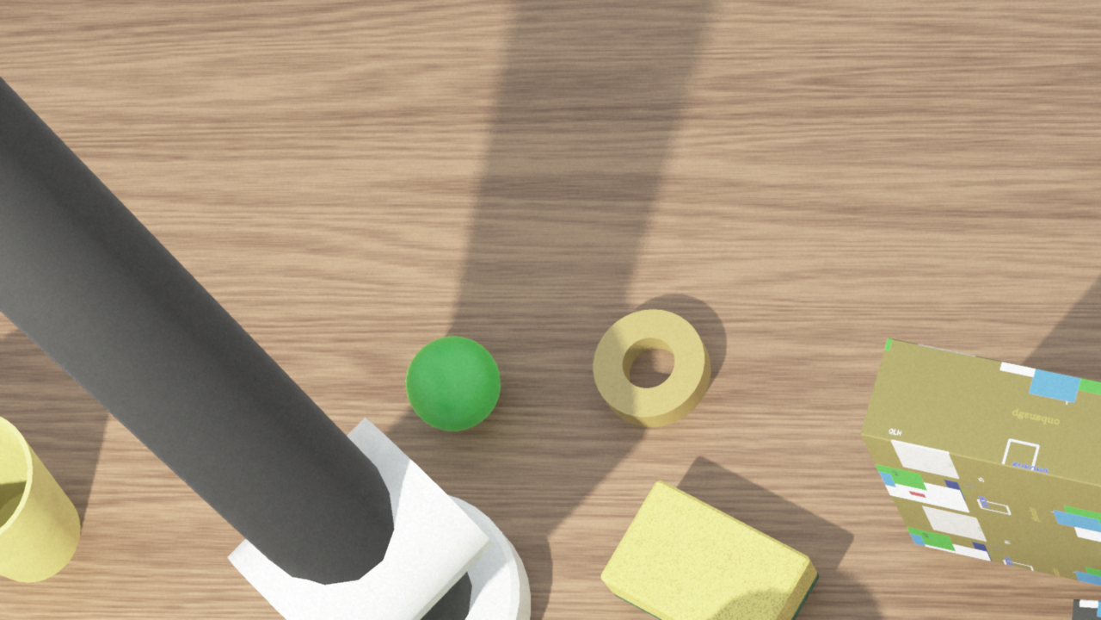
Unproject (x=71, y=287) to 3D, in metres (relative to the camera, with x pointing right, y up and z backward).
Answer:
(-0.223, 0.011, -1.578)

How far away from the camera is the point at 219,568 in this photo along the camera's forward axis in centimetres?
205.6

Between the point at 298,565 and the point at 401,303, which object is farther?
the point at 401,303

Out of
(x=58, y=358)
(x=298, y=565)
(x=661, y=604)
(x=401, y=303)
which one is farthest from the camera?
(x=401, y=303)

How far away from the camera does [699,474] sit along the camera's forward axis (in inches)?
78.80

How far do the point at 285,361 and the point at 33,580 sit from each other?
204 mm

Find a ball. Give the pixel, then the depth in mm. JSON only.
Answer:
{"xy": [452, 383], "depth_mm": 2001}

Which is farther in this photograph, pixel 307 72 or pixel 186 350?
pixel 307 72

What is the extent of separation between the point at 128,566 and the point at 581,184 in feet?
1.188

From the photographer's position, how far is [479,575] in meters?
1.975

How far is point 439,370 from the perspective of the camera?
6.573 ft

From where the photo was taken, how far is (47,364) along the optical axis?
2134 mm

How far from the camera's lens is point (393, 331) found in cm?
208.3

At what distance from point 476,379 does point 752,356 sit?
16.5cm

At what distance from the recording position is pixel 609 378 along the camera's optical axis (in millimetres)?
2016

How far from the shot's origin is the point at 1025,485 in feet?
5.810

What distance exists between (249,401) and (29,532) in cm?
34.8

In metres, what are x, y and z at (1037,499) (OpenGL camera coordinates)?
(0.257, -0.100, -1.790)
